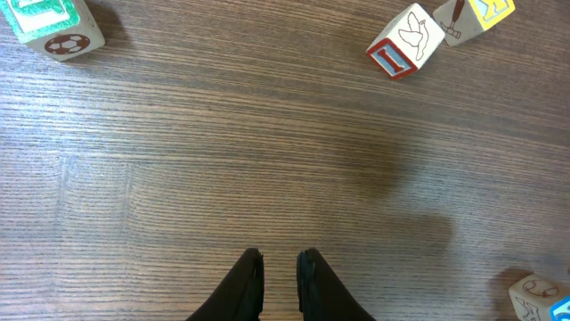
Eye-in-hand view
I need the distance between the fingertips and the bird at pixel (419, 38). Give it in cm. -> 16.0
Along the approach direction, how far is the green-and-white cube at pixel (50, 24) past the fingertips? Give it in cm. -> 8.3
Please say if the green-and-white cube at pixel (50, 24) is on the left or right of the tool. -> left
